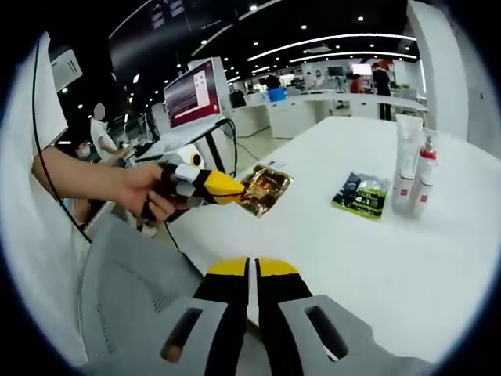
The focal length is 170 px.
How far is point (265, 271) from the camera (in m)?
0.089
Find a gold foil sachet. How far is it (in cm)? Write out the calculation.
Pixel: (267, 183)
Opposite edges: (244, 209), (275, 171)
Apparent size = sqrt((275 - 244)^2 + (209 - 171)^2) = 49 px
Real size: about 5.9 cm
Depth = focal length * real size / apparent size = 170 * 5.9 / 49 = 20.5 cm
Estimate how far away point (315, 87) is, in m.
4.554
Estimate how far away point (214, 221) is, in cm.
37.3
